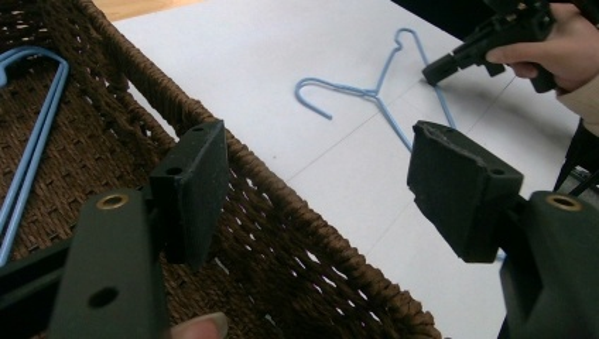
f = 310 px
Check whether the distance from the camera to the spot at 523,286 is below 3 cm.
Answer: No.
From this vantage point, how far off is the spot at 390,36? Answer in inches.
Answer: 19.3 in.
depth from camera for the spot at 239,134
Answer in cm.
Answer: 29.7 cm.
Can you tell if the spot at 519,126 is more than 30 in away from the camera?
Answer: No.
